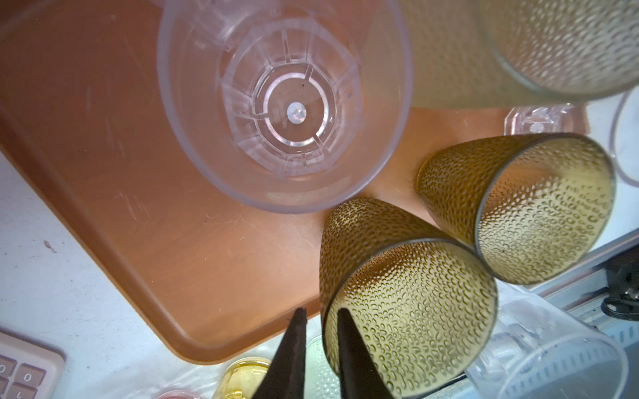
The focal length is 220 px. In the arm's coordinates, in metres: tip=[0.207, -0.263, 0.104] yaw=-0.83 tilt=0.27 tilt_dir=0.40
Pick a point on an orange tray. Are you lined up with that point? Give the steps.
Orange tray: pixel (211, 263)
Where the gripper would land: (318, 325)
Offset right in the picture ≈ -0.080 m
Offset up in the picture ≈ -0.019 m, ignoring height (the point only appears above the landing spot because of the viewpoint)
Picture right, in the arm's axes = (cos(yaw), sin(yaw)) = (cos(-0.83), sin(-0.83)) = (0.675, -0.738)
Picture up, in the arm's axes = (-sin(yaw), cos(yaw)) = (0.738, 0.675)
Move = offset right * picture right + offset up * picture up = -0.080 * (0.675, -0.738) + (-0.019) * (0.738, 0.675) = (-0.068, 0.046) m
Goal = tip + move = (0.207, -0.263) + (-0.068, 0.046) = (0.139, -0.217) m
Length of the move = sqrt((-0.068)^2 + 0.046^2) = 0.082 m
Lined up (within 0.02 m)? 0.082 >= 0.02, so no
